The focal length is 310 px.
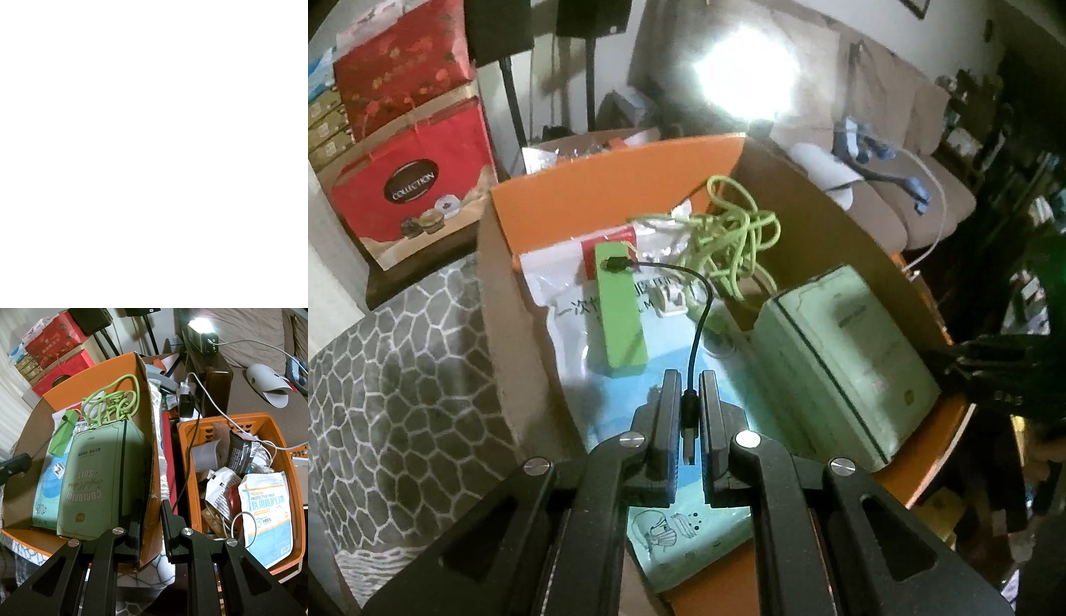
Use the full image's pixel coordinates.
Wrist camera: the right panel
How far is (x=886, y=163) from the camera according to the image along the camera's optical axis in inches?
35.75

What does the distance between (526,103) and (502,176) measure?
0.395m

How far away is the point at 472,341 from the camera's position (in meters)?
0.209

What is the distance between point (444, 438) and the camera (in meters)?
0.165

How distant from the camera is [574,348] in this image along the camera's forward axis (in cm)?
19.6

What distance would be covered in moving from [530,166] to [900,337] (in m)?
0.653

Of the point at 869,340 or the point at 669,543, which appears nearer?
the point at 669,543

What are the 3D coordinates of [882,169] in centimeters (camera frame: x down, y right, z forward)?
(-50.0, 70.7, 87.0)

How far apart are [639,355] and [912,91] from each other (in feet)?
5.705

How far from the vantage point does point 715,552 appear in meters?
0.138

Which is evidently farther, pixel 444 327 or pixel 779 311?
pixel 444 327

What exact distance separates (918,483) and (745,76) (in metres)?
0.611

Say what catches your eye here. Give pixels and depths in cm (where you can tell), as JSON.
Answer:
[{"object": "cardboard box", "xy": [510, 300]}, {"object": "thin black cable", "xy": [710, 299]}, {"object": "green power bank", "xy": [617, 308], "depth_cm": 19.7}]

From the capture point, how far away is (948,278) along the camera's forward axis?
1284 mm

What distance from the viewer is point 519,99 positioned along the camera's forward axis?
2.269ft

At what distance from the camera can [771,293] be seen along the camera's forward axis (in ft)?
0.898

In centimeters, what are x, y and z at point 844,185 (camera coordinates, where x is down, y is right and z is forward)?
(-30.1, 38.8, 64.4)

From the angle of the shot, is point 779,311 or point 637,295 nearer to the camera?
point 779,311
